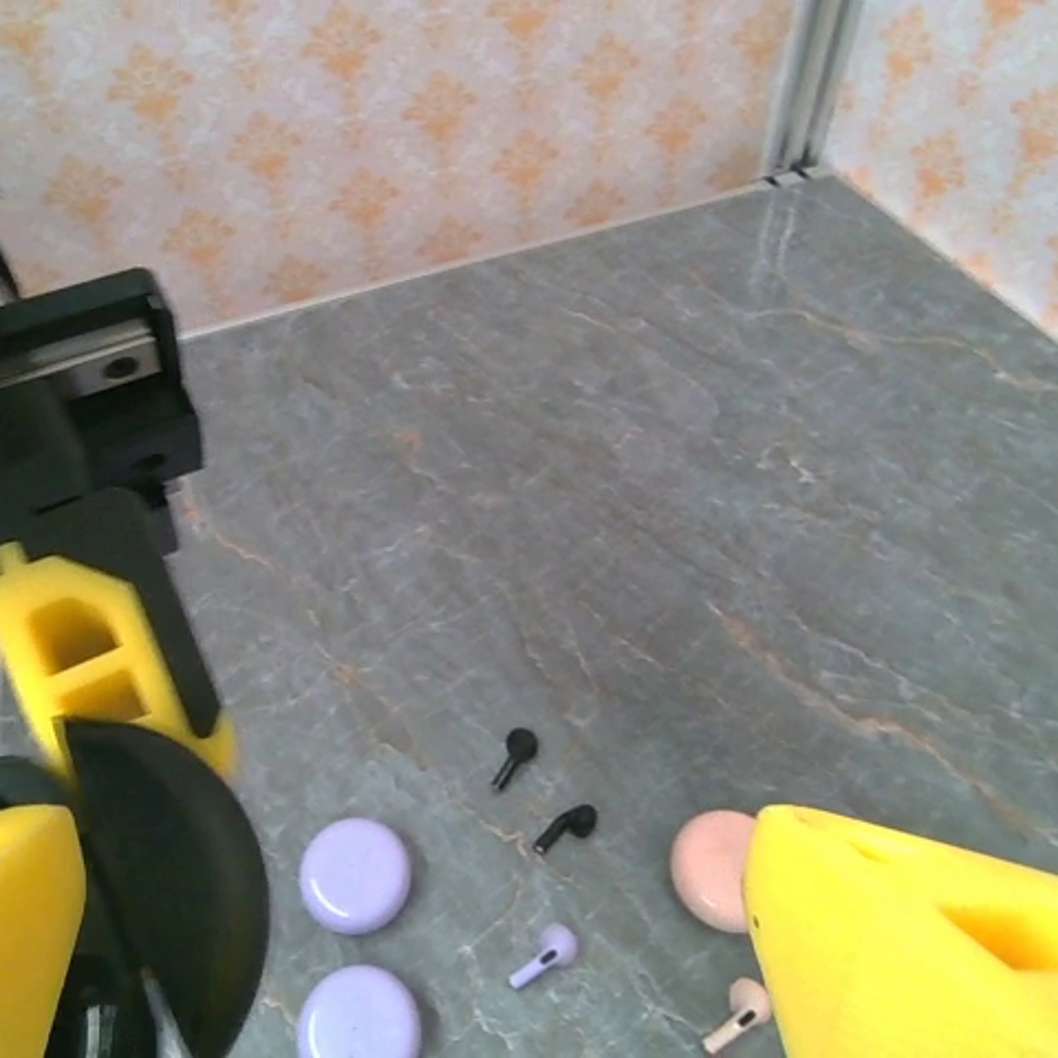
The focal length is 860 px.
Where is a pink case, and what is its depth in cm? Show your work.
Location: (710, 867)
Edges: (706, 924), (715, 812)
Span in the image = √((715 − 706)² + (924 − 812)²) = 112 px
True span ≈ 4.5 cm
Distance from the camera = focal length × true span / span in the image = 860 × 4.5 / 112 = 34.6 cm
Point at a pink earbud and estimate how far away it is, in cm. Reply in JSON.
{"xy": [737, 1017], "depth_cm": 33.0}
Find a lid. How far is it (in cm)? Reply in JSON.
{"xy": [170, 884], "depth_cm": 10.2}
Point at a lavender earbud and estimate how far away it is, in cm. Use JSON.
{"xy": [545, 955], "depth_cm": 35.6}
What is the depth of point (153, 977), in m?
0.105
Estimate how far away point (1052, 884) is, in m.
0.072
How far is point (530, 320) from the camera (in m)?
0.645
